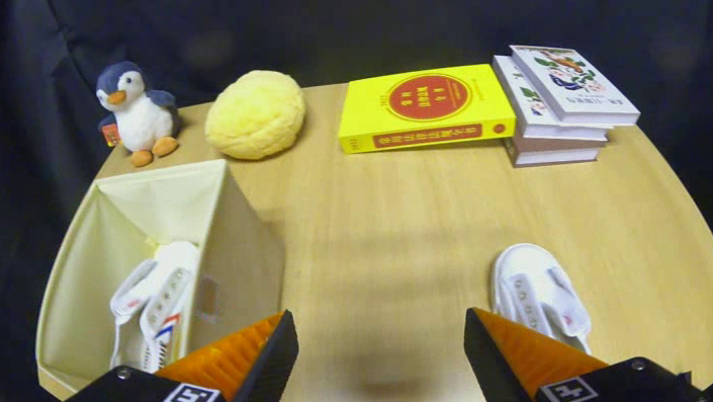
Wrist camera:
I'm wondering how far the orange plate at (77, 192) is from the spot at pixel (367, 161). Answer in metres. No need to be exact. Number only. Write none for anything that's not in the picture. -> none
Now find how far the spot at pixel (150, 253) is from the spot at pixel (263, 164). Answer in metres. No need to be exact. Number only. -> 0.24
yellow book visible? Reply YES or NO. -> YES
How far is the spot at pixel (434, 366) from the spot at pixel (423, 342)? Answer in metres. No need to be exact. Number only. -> 0.03
